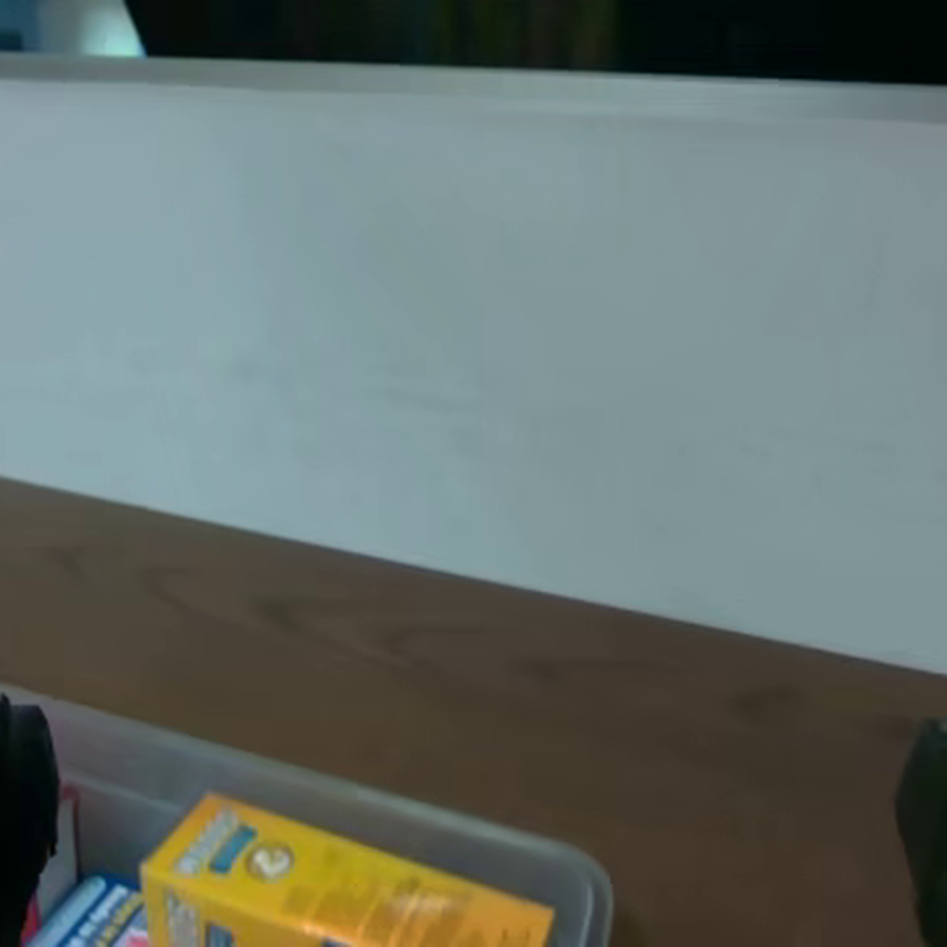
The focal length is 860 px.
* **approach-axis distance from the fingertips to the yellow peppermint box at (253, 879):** 13.3 centimeters
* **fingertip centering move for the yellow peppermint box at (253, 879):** left: 7.7 centimeters, down: 17.6 centimeters
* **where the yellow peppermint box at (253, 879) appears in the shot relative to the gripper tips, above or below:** below
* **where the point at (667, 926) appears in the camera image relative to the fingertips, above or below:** below
